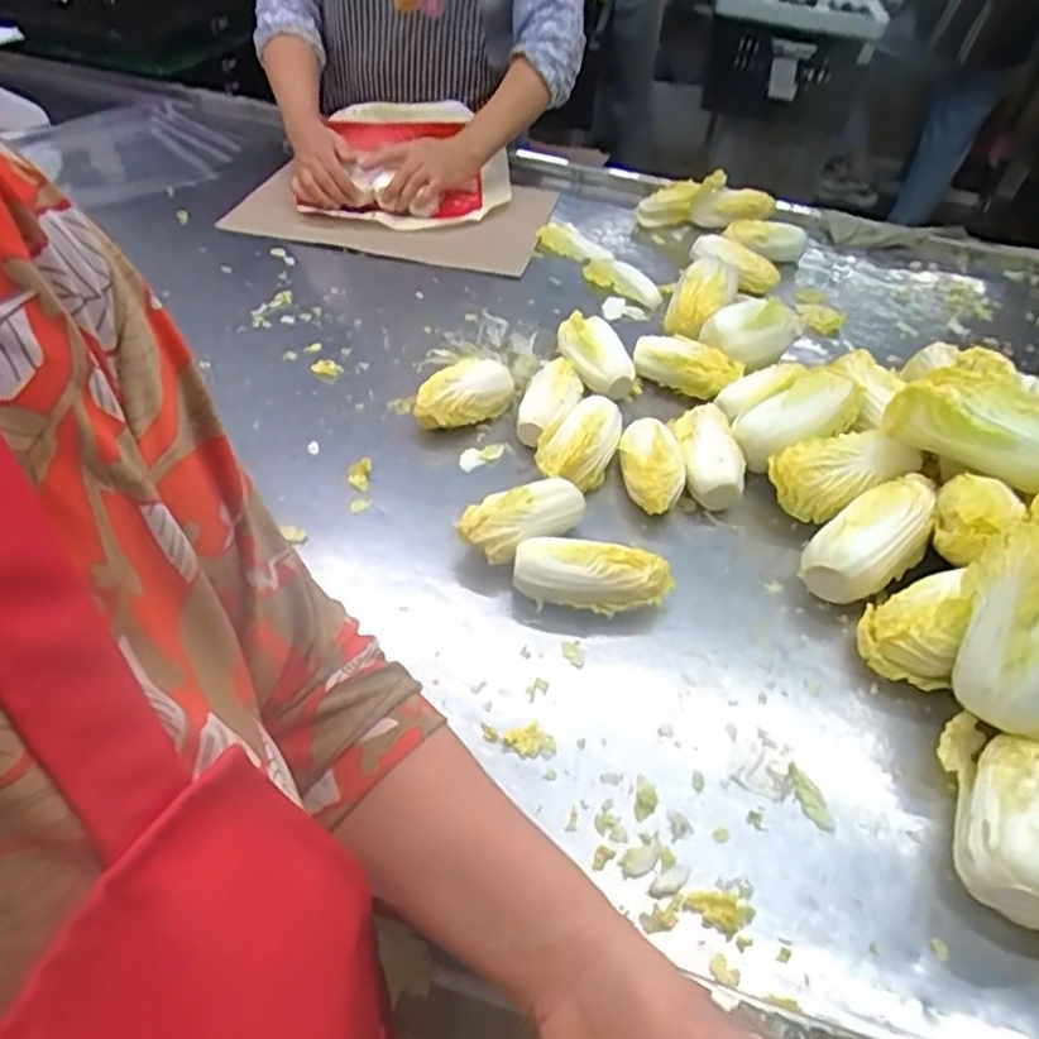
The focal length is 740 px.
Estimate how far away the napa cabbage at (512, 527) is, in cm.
62.5
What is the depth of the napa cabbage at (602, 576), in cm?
58.9
